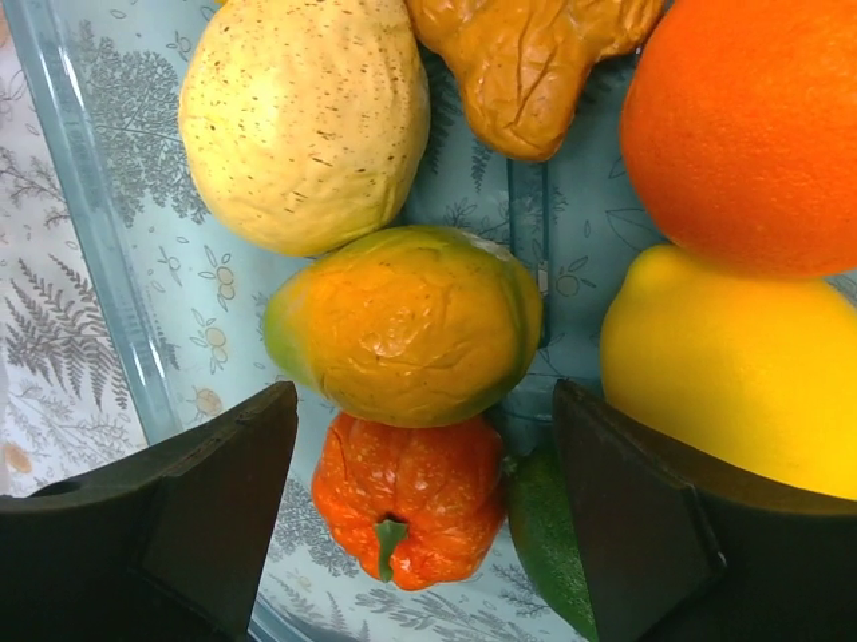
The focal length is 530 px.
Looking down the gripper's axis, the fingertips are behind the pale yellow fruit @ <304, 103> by 2 inches.
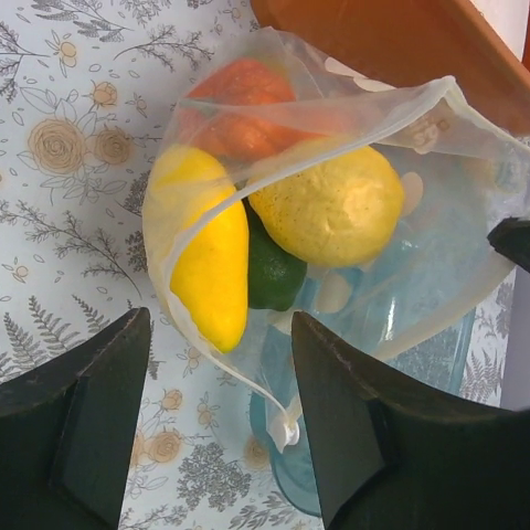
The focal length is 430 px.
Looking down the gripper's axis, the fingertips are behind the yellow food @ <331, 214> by 3 inches.
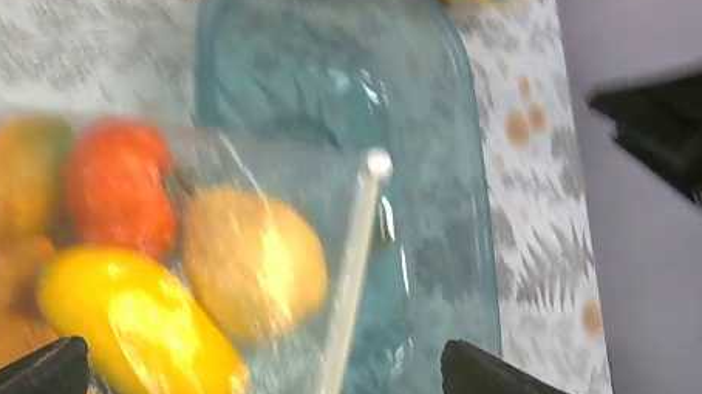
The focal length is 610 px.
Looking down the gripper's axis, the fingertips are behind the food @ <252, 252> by 5 inches.
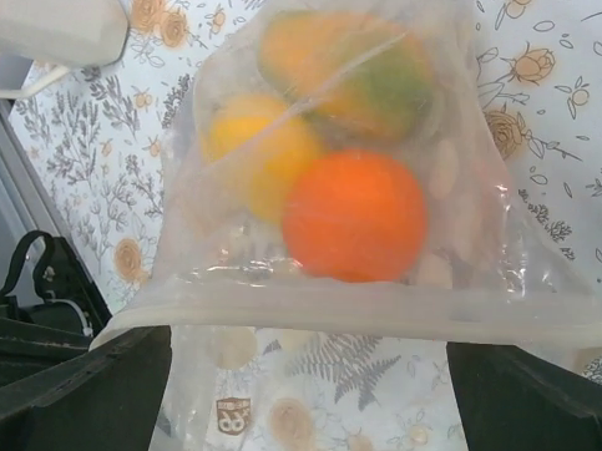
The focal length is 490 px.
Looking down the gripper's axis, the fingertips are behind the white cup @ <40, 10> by 11 inches.
